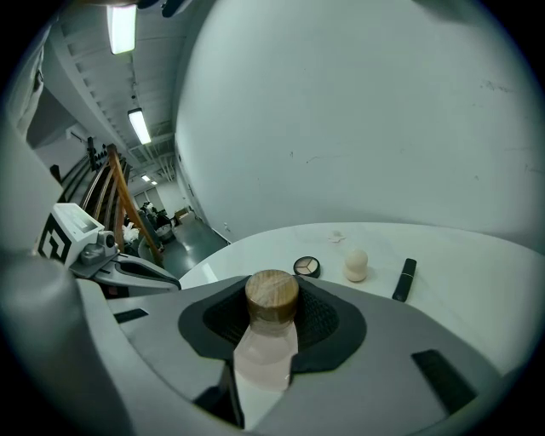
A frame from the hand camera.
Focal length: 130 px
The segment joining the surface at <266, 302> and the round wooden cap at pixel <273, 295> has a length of 0.007 meters.
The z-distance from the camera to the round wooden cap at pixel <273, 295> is 0.076 meters.
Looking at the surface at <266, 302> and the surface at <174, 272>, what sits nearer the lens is the surface at <266, 302>.
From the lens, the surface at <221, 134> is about 0.694 meters away.
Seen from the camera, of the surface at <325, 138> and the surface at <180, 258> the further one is the surface at <180, 258>.
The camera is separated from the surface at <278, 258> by 0.292 meters.
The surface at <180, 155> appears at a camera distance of 2.347 meters.
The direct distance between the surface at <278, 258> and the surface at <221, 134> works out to 0.806 meters.
